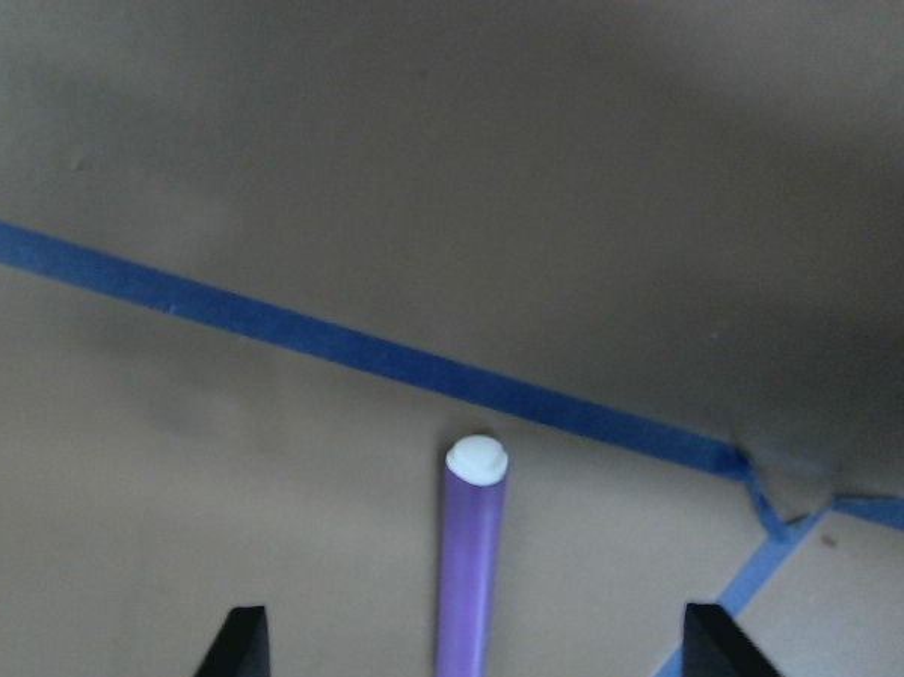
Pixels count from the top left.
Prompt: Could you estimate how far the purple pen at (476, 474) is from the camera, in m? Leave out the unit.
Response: 0.173

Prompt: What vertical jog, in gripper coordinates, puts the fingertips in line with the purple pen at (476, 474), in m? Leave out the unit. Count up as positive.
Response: 0.029

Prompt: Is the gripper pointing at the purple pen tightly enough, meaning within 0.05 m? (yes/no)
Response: yes

